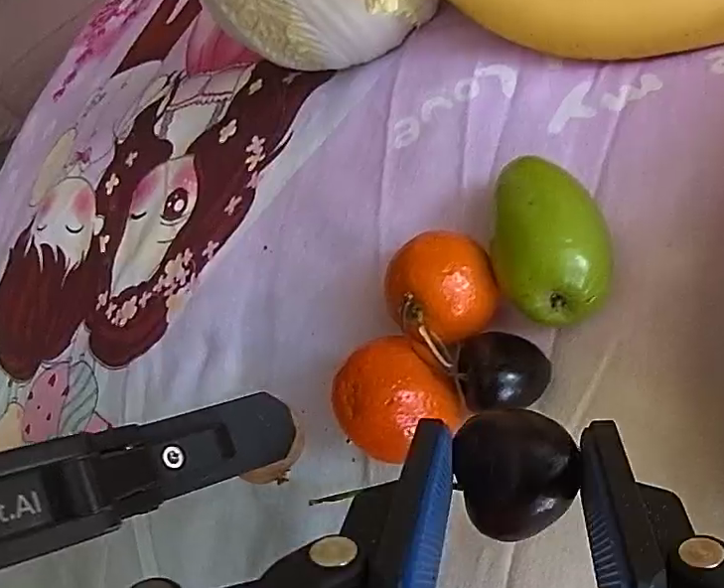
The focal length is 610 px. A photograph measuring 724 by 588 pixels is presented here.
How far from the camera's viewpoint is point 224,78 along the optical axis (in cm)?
35.1

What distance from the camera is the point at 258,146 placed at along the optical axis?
31.0cm

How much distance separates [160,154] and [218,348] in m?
0.156

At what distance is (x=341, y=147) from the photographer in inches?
10.59

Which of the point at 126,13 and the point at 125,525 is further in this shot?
the point at 126,13

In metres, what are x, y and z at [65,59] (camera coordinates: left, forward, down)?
(0.331, 0.565, -0.239)

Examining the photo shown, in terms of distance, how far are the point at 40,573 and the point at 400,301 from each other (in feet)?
0.967

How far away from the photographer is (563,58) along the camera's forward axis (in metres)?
0.218

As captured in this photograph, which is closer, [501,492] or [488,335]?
[501,492]

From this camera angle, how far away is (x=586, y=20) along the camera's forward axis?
197mm

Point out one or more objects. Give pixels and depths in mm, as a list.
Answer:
- green mango (552, 237): 167 mm
- pink cartoon cloth (321, 152): 276 mm

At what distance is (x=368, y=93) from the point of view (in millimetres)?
273

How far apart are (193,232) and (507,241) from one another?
0.192 metres

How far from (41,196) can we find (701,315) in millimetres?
466

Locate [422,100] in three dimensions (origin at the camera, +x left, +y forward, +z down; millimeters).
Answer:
(-23, 247, -81)

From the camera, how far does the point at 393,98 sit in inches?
10.16

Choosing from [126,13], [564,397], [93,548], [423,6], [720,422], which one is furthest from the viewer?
[126,13]

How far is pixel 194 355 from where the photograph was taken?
28.1 cm
